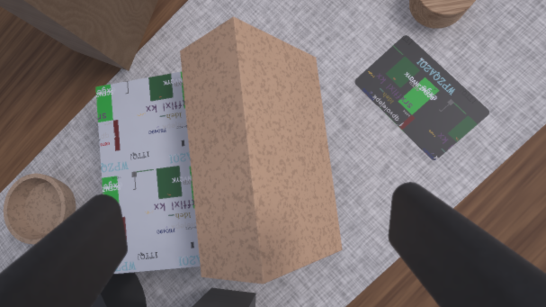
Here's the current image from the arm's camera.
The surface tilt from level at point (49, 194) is 0 degrees.
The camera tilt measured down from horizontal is 81 degrees.
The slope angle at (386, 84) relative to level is 0 degrees.
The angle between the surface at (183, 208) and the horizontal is 0 degrees.
